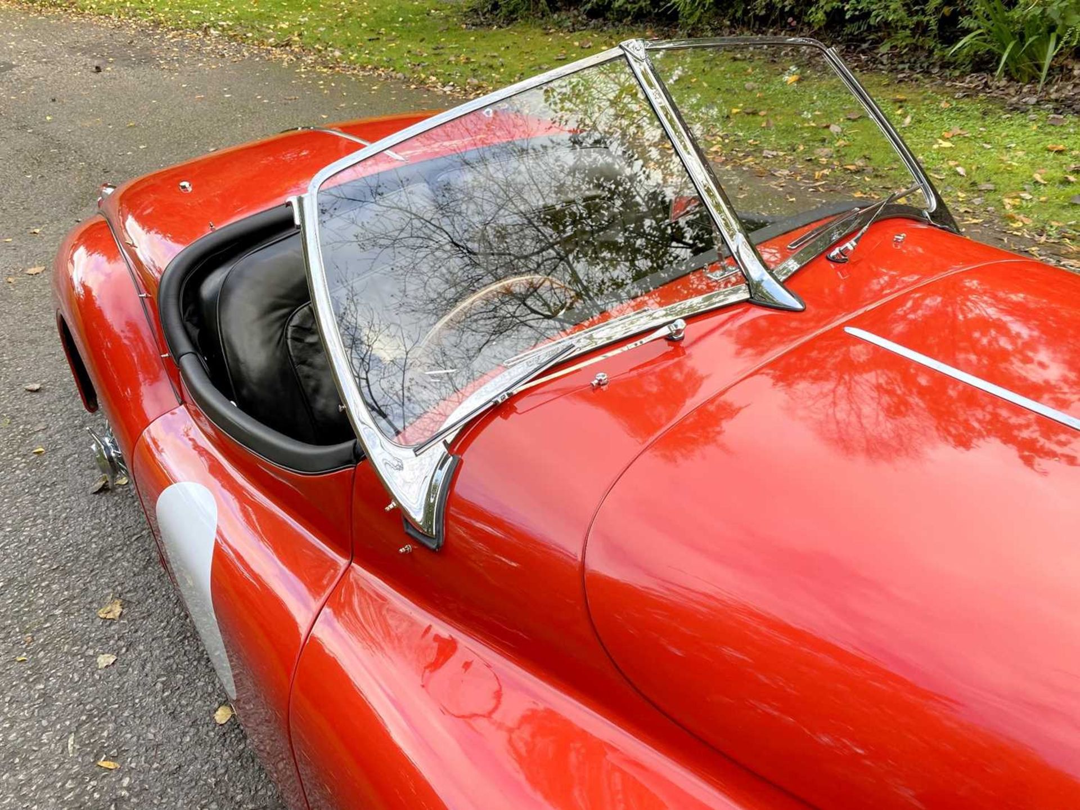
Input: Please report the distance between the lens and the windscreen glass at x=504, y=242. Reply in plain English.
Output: It's about 4.6 ft away.
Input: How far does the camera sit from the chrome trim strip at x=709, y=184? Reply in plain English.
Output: 4.7 ft or so.
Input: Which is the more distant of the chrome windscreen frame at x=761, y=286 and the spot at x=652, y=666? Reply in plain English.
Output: I think the chrome windscreen frame at x=761, y=286.
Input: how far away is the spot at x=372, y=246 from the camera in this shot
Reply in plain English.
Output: Depth: 4.5 ft.
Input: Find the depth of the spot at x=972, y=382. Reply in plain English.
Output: 3.9 ft, roughly.
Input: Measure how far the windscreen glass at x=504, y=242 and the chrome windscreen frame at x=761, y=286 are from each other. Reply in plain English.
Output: About 1.2 ft, straight-line.
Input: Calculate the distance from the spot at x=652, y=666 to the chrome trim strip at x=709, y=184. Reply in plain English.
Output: They're about 2.3 ft apart.
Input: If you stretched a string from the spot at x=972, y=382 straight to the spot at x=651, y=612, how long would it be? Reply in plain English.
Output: Approximately 1.6 ft.
